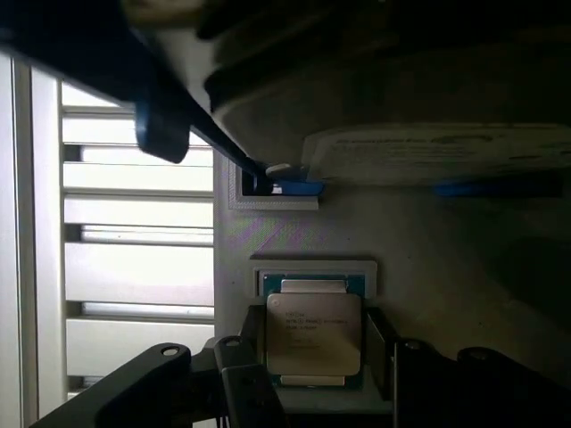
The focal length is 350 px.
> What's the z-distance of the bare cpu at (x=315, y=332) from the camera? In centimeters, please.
That's 15.4 cm.
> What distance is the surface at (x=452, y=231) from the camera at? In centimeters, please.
I'd say 16.3 cm.
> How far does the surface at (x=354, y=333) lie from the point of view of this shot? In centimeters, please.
The surface at (x=354, y=333) sits about 15.4 cm away.
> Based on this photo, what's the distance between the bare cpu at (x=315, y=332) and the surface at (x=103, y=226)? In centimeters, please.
11.7 cm or so.
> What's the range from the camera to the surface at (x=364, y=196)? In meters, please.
0.163 m from the camera.
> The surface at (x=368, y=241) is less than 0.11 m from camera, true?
no
